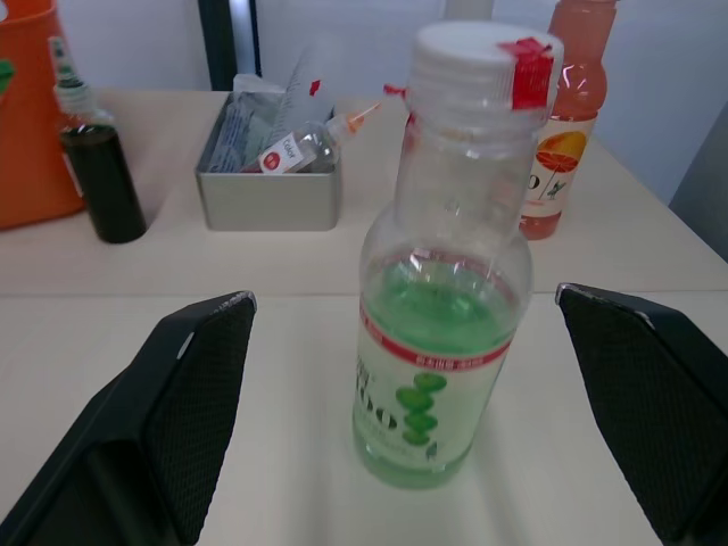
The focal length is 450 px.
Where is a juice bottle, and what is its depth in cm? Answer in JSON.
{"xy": [582, 22], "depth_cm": 29.3}
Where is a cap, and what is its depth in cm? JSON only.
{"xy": [484, 74], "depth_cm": 9.9}
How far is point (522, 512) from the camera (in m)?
0.211
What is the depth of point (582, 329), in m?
0.093
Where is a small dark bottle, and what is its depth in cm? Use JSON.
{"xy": [89, 137], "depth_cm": 30.2}
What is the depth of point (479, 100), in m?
0.104
